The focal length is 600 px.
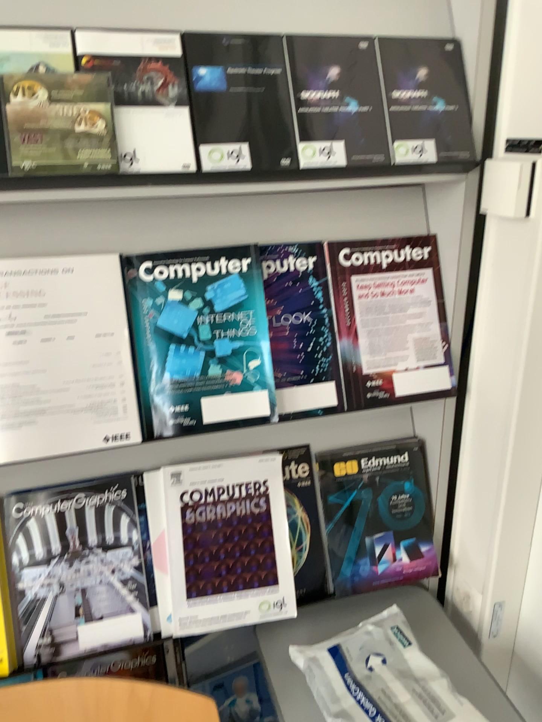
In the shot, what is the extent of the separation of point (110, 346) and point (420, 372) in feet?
1.64

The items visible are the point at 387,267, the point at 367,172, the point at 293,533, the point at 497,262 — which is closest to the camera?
the point at 367,172

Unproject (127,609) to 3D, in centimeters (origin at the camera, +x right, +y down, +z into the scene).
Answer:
(-24, 42, 100)

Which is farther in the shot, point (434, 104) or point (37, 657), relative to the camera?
point (37, 657)

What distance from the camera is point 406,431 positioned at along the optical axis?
1157 millimetres

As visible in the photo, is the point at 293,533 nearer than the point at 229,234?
No

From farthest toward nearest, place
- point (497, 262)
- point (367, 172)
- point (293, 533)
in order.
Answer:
point (293, 533), point (497, 262), point (367, 172)

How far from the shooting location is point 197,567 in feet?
3.33

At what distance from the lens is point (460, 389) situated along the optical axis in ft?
3.54

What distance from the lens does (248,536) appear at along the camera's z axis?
3.42 ft

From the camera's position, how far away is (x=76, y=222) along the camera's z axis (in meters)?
0.88

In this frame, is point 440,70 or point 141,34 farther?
point 440,70

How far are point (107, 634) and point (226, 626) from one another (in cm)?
20

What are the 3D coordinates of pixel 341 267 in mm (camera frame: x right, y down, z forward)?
(116, -137, 969)

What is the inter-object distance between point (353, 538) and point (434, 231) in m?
0.56

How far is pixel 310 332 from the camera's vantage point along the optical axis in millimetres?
952

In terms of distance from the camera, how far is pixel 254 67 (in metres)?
0.81

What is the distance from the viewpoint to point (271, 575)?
1.04 metres

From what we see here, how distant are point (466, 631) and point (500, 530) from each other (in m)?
0.24

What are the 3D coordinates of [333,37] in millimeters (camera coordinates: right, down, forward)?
(90, -450, 854)

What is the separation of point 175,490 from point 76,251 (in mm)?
426

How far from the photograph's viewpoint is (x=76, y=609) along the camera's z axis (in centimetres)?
98

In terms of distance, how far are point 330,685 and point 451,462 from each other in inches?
18.7
